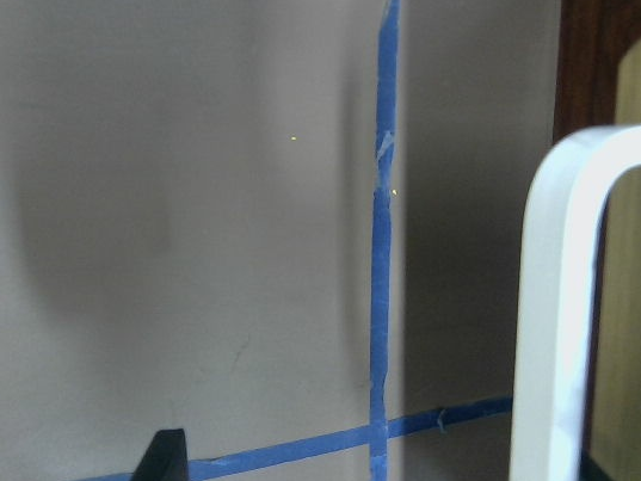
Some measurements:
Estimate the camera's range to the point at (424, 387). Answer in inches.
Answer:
12.2in
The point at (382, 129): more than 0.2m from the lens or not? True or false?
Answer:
true
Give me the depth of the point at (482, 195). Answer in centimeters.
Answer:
29.7cm
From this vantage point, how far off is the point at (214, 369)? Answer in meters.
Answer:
0.266m
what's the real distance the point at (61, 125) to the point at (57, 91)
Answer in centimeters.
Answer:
1.3cm
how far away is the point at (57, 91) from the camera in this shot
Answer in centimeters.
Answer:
21.9cm
